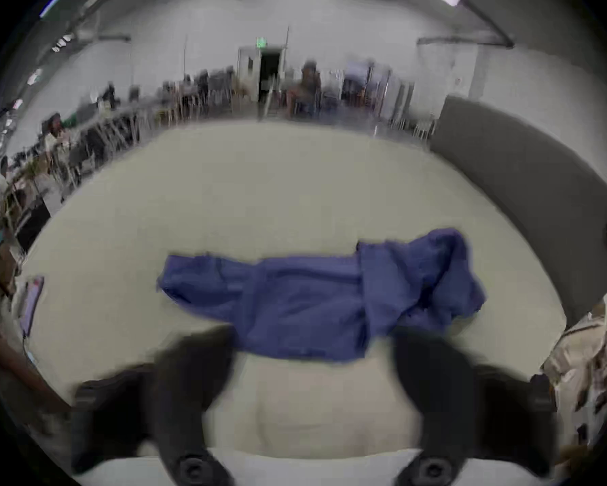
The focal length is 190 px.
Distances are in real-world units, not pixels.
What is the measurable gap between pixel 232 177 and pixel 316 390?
49.8 centimetres

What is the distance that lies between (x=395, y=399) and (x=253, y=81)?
732.8 cm

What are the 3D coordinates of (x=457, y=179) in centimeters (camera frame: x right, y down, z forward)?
(83.2, -34.2, 79.0)

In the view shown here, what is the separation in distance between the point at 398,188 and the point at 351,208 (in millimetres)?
246

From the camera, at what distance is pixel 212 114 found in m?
3.466

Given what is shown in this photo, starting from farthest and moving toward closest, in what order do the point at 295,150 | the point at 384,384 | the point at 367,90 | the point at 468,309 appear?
the point at 367,90, the point at 295,150, the point at 468,309, the point at 384,384

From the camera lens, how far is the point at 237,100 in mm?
4521

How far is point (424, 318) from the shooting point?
0.241 metres

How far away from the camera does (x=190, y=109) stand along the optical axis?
3.434m

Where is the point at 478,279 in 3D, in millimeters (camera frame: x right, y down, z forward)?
(391, 86, 311)

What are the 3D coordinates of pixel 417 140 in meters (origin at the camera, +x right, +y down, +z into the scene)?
(3.131, -2.835, 4.256)

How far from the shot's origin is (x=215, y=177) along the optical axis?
0.470m

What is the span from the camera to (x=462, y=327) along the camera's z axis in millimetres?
231

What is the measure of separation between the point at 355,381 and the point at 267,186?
0.429 m

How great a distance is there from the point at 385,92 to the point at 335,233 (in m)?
7.588

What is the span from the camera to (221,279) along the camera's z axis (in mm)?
243

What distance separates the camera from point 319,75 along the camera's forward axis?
2.854 m

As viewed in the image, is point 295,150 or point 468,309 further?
point 295,150

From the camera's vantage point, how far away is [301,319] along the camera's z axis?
0.746 ft

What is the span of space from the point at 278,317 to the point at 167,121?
212.80 inches

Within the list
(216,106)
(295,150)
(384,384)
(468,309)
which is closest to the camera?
(384,384)

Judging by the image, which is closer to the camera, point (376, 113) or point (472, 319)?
point (472, 319)

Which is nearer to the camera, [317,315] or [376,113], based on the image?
[317,315]
